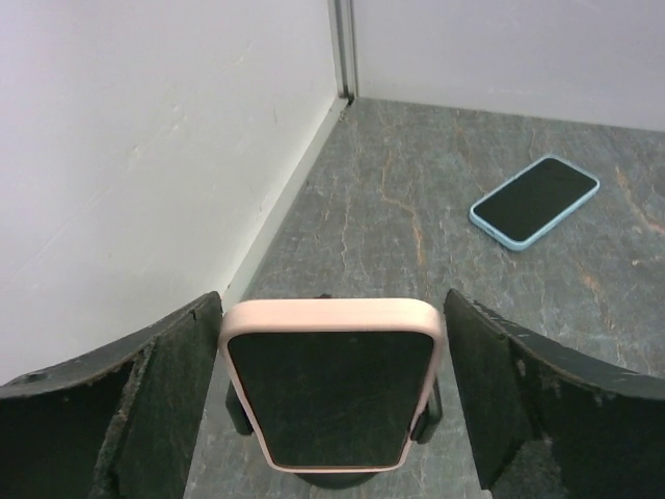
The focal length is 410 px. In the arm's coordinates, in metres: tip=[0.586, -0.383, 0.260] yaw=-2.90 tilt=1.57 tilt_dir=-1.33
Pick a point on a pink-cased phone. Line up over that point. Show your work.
Pink-cased phone: pixel (330, 386)
Spot straight below the gripper: (380, 456)
Gap right in the picture ≈ -0.005 m
Gap up in the picture ≈ -0.024 m (measured parallel to the ground, though from here the point appears above the landing spot)
Picture right, in the arm's axes = (cos(yaw), sin(yaw)) = (cos(-2.90), sin(-2.90)) = (-0.971, -0.239)
Picture up, in the arm's axes = (-sin(yaw), cos(yaw)) = (0.239, -0.971)
Move = gap right × picture right + gap up × picture up = -0.005 × (-0.971, -0.239) + (-0.024) × (0.239, -0.971) = (-0.001, 0.024) m
New position = tip + move = (0.586, -0.383) + (-0.001, 0.024) = (0.585, -0.359) m
Distance to move = √((-0.001)² + 0.024²) = 0.024 m
Already lined up (within 0.02 m)? 0.024 ≥ 0.02, so no
